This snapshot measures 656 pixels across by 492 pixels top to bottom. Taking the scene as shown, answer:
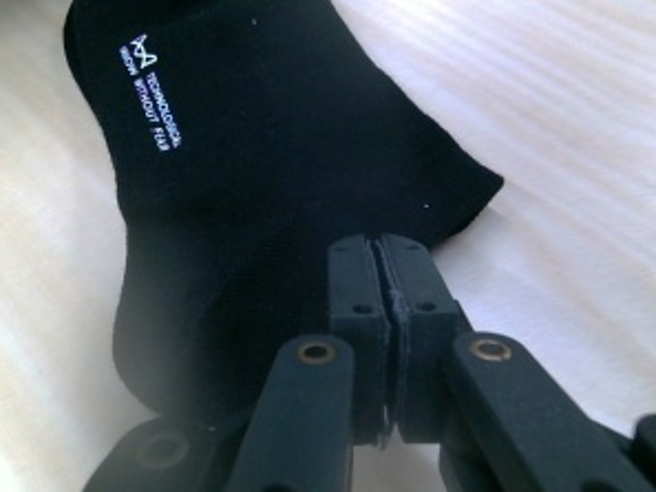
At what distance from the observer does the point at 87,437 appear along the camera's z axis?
11.5 centimetres

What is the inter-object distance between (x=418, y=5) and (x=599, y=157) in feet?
0.262

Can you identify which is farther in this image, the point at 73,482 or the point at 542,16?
the point at 542,16

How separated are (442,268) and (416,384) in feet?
0.175

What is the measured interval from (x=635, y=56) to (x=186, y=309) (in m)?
0.152

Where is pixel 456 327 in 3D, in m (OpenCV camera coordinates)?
(0.020, 0.013, 0.075)

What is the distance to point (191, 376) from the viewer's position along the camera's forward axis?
0.326 ft

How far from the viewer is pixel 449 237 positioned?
11.5 centimetres

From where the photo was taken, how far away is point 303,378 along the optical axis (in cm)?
6.4

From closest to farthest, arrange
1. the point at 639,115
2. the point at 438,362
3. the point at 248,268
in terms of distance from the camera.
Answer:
the point at 438,362
the point at 248,268
the point at 639,115

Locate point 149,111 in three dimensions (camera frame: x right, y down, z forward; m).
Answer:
(-0.054, -0.041, 0.146)

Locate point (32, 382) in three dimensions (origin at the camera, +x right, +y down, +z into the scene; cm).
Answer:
(-7.5, 3.5, 12.2)

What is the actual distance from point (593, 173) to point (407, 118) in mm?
54

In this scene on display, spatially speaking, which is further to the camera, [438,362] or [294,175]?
[294,175]

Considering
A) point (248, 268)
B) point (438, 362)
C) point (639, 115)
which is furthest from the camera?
point (639, 115)

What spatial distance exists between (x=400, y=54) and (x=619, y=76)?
6.7cm

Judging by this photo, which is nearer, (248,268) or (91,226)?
(248,268)

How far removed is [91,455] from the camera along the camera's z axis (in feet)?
0.373

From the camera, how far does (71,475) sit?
4.41 inches

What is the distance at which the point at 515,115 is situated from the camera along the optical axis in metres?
0.142

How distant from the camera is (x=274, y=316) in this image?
0.104m

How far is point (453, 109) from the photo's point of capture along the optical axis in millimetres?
145

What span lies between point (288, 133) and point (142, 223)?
4.6 cm
